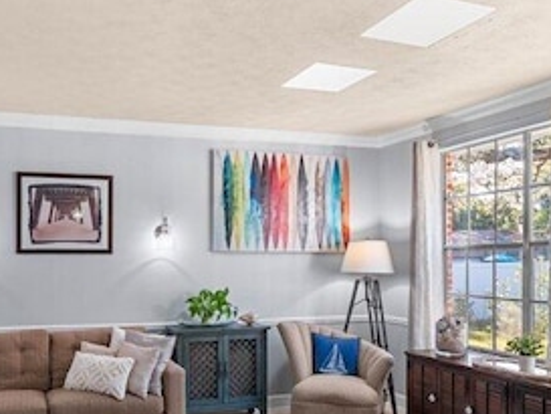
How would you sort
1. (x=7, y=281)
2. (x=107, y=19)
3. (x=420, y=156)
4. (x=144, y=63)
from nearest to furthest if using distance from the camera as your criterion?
1. (x=107, y=19)
2. (x=144, y=63)
3. (x=7, y=281)
4. (x=420, y=156)

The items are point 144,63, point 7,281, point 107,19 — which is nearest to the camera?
point 107,19

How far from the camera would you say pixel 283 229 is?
5.56 metres

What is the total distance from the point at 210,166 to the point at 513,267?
275 centimetres

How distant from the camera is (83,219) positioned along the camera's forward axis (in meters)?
4.74

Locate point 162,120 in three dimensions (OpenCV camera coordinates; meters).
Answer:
(-1.06, -0.77, 4.98)

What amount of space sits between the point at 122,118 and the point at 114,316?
1798mm

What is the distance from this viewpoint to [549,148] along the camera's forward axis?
4412 millimetres

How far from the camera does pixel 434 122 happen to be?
525 centimetres

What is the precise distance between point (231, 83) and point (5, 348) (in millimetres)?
2649

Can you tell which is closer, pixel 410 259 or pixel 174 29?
pixel 174 29

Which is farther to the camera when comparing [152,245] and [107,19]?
[152,245]

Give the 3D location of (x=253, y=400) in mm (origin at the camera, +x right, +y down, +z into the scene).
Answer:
(-217, 1766, 4777)

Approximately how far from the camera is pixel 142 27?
2.98m

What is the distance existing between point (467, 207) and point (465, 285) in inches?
27.2

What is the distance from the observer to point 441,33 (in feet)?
10.9

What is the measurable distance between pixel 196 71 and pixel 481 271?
2924mm

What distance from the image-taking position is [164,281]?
502 centimetres

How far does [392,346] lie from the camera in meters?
5.54

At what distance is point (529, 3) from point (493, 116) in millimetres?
1898

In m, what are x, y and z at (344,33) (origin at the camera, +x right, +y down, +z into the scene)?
(0.35, -0.93, 3.22)

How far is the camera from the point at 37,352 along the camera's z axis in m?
4.00

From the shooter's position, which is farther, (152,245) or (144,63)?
(152,245)
